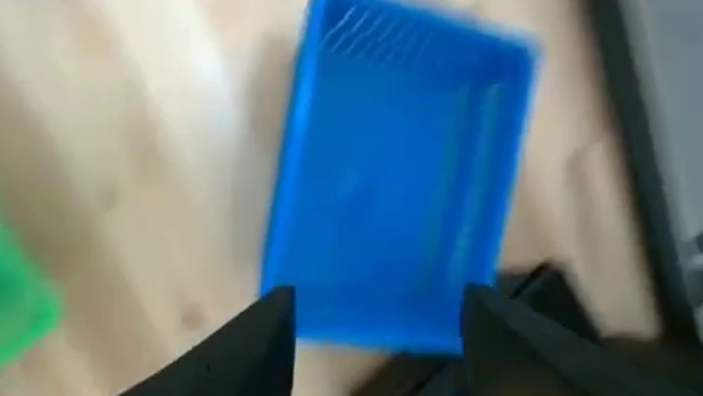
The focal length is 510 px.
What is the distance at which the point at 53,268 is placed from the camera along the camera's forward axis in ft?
0.791

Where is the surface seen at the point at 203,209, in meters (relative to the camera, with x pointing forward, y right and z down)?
(0.265, -0.078, 0.006)

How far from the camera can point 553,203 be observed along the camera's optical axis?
0.349m

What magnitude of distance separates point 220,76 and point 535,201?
21.6 centimetres

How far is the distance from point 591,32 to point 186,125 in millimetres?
264

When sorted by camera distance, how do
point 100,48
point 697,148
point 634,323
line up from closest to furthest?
point 100,48 < point 634,323 < point 697,148

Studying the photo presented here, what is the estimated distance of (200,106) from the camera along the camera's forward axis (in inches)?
10.20

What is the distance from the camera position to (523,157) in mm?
336

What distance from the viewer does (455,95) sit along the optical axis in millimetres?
298

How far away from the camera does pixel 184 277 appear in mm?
265

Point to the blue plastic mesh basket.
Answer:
(396,233)

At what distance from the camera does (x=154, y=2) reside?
246mm

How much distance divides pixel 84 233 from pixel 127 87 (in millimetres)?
74

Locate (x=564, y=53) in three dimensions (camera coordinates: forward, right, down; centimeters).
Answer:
(33.8, 13.6, -9.2)

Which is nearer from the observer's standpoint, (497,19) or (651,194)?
(497,19)

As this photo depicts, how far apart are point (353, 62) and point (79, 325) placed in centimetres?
19.6

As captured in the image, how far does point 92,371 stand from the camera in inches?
9.95

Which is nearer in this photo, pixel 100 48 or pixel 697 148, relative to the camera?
pixel 100 48
